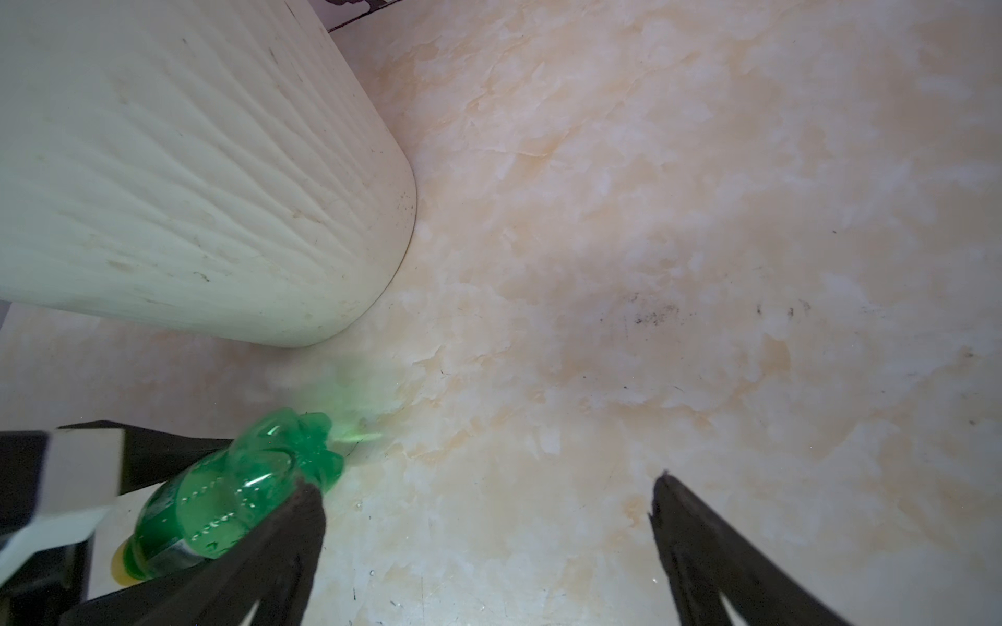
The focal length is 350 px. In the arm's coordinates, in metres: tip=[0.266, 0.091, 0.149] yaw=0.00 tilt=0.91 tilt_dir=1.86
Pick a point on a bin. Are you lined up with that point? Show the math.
Bin: pixel (189, 162)
Where the gripper would land if lowered vertically: (560, 471)
Offset right in the picture ≈ -0.123 m
Offset up in the picture ≈ 0.119 m
Picture right, in the arm's axes = (cos(yaw), sin(yaw)) = (cos(0.00), sin(0.00)) = (1.000, 0.000)
Picture up, in the arm's axes = (-sin(yaw), cos(yaw)) = (0.000, 1.000)
Move = offset right × picture right + offset up × picture up = -0.123 × (1.000, 0.000) + 0.119 × (0.000, 1.000) = (-0.123, 0.119) m
New position = tip + move = (0.266, 0.091) + (-0.123, 0.119) = (0.143, 0.210) m
Length of the move = √((-0.123)² + 0.119²) = 0.171 m
Lined up (within 0.02 m)? 0.171 ≥ 0.02, so no
